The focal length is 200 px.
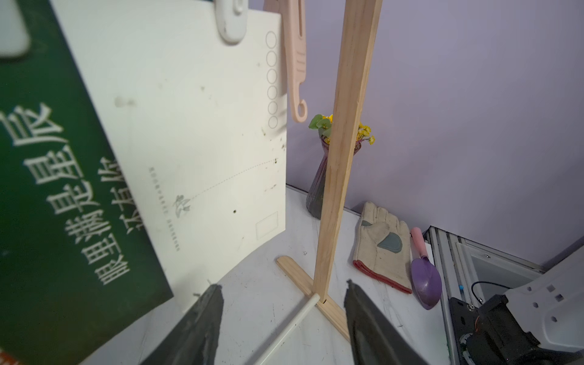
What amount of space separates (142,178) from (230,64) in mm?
63

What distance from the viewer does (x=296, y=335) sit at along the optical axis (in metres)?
0.36

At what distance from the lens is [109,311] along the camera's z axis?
9.7 centimetres

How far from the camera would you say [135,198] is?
3.34 inches

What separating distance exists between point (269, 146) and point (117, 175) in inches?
3.28

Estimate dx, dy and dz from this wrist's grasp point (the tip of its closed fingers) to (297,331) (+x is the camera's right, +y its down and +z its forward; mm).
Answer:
(17, 207, 273)

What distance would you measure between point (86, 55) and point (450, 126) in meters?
0.61

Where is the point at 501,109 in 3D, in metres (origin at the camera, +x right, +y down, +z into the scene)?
(0.449, -0.136, 0.428)

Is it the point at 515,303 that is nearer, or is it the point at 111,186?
the point at 111,186

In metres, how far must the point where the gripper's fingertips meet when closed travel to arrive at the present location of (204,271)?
0.06

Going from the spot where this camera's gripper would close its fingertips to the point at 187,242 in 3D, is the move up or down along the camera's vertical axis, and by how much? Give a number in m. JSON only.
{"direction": "up", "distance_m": 0.019}

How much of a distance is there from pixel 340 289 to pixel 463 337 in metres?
0.23

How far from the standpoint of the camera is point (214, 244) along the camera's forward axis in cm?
13.0

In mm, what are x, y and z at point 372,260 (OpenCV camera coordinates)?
(203, 181, 489)

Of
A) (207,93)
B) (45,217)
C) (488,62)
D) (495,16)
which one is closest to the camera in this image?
(45,217)

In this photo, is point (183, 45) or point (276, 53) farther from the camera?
point (276, 53)

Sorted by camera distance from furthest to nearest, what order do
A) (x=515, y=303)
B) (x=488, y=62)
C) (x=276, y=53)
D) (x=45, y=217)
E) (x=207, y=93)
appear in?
(x=488, y=62) → (x=515, y=303) → (x=276, y=53) → (x=207, y=93) → (x=45, y=217)

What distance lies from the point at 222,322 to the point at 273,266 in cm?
13.9

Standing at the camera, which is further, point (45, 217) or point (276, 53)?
point (276, 53)

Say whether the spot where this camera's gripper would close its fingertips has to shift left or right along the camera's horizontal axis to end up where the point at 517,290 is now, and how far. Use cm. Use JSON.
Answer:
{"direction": "right", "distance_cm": 32.4}

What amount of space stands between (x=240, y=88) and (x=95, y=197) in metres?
0.08

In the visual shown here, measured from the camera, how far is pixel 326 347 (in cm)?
35.4

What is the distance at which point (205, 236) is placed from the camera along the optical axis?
122mm

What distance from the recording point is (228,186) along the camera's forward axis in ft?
0.41

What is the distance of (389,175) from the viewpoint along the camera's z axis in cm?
59.4

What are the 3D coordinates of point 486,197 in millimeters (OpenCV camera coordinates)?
(507, 44, 521)

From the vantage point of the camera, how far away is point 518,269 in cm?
53.0
